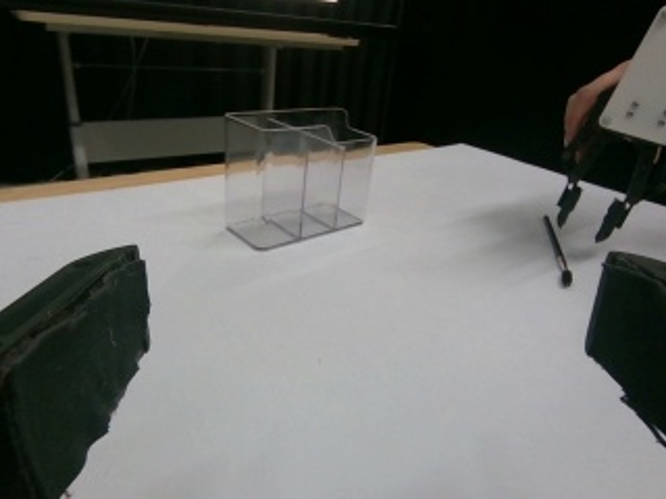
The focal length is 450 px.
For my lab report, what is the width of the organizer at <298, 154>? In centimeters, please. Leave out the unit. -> 13
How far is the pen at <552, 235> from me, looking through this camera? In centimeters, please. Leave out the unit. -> 46
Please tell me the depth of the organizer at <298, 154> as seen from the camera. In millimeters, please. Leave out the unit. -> 360
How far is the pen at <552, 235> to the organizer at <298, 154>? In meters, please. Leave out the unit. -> 0.28
